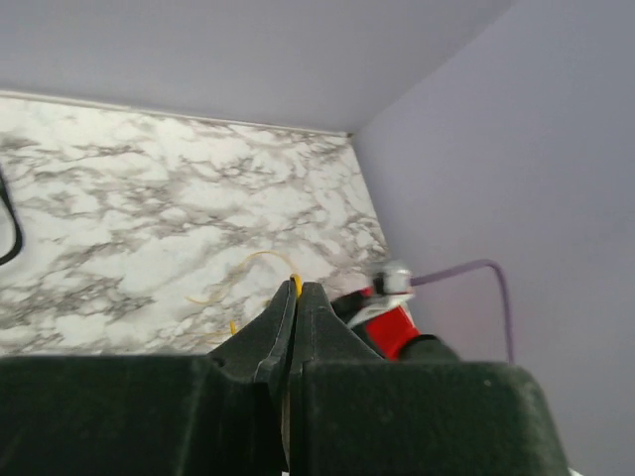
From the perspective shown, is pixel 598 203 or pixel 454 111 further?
pixel 454 111

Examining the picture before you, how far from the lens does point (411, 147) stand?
3.002ft

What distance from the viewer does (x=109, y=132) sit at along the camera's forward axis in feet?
2.035

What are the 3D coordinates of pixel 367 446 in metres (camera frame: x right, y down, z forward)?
(0.004, 0.016, 0.030)

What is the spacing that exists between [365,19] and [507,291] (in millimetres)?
579

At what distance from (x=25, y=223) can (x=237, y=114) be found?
42.5 cm

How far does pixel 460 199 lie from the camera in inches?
32.98

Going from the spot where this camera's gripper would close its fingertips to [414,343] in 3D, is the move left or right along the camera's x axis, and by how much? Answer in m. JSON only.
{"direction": "right", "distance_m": 0.091}

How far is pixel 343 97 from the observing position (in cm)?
85.0

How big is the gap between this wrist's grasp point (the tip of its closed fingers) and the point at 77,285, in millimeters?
489

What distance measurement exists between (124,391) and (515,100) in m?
0.853

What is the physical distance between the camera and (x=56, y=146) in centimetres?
56.2

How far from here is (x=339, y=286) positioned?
0.805m

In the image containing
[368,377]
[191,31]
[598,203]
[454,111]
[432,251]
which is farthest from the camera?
[432,251]

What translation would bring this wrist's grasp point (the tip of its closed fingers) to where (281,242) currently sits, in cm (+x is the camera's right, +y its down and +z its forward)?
(-6.9, -1.9, 60.4)

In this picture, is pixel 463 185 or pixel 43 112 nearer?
pixel 43 112

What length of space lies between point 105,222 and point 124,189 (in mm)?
64

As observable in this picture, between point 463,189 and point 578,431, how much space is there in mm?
510

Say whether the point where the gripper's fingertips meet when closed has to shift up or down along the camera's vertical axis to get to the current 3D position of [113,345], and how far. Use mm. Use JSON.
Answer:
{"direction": "down", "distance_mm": 120}

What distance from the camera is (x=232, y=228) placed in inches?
27.47

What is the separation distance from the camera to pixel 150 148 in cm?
65.4

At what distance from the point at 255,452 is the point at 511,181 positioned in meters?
0.811

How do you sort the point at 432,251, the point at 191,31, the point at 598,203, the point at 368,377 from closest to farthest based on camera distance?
1. the point at 368,377
2. the point at 191,31
3. the point at 598,203
4. the point at 432,251

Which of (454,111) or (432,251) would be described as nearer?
(454,111)

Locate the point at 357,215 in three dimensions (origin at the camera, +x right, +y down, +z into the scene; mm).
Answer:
(89, -64, 919)

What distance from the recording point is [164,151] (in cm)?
66.8

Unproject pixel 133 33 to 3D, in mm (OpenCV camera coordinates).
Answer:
(-258, -289, 530)
